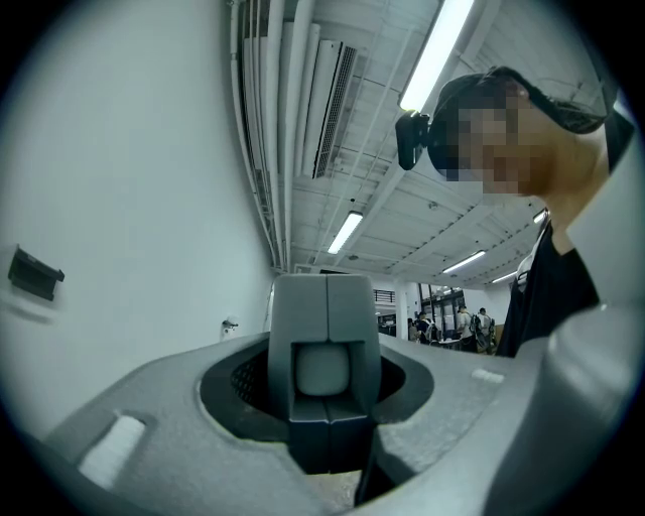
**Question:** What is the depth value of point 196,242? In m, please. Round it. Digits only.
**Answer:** 1.0

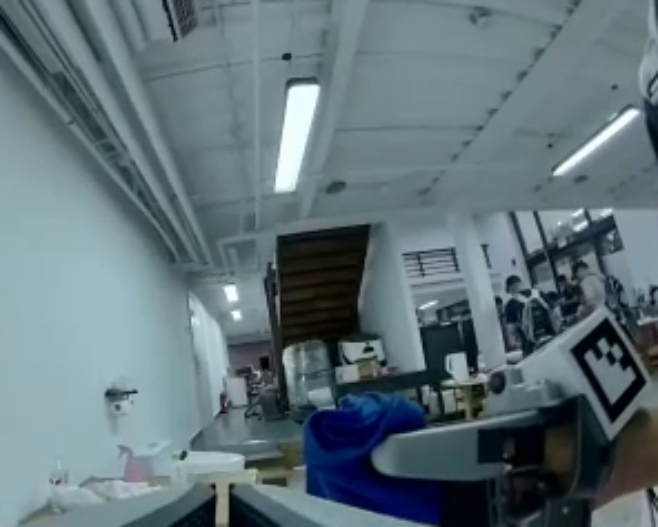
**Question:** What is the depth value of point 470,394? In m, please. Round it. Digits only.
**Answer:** 3.1

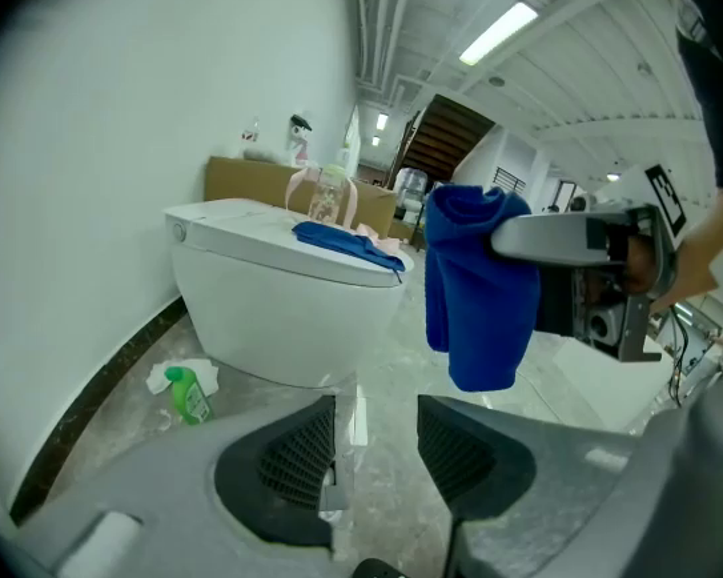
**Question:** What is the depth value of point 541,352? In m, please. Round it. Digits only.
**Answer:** 1.2

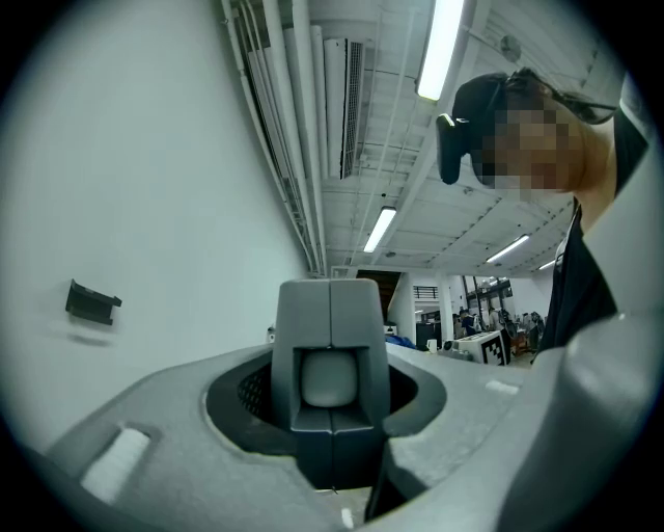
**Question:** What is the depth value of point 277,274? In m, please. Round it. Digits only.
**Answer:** 2.0

